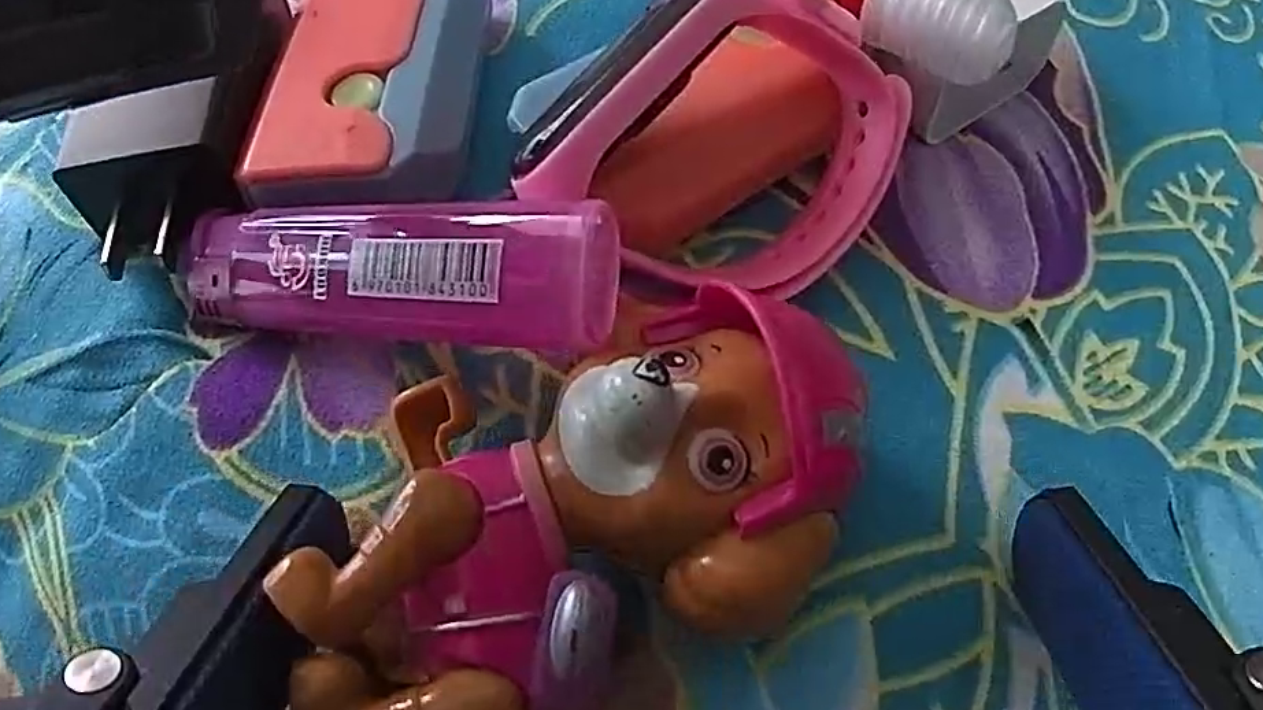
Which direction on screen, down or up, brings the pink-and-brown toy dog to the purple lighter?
up
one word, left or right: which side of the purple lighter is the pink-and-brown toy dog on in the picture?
right
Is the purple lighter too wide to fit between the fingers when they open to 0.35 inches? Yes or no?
Yes.
